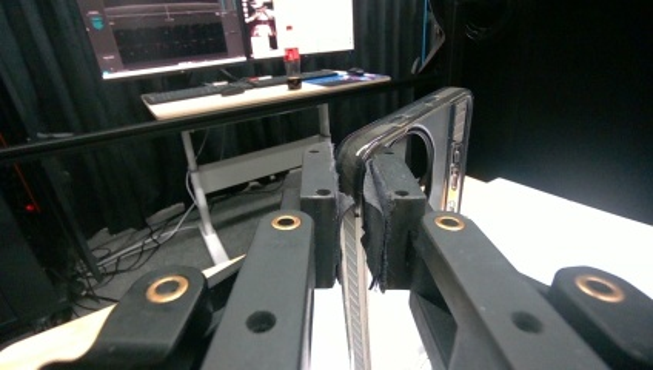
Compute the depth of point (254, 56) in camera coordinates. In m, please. 1.59m
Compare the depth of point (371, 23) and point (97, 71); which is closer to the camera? point (97, 71)
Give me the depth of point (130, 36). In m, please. 1.33m
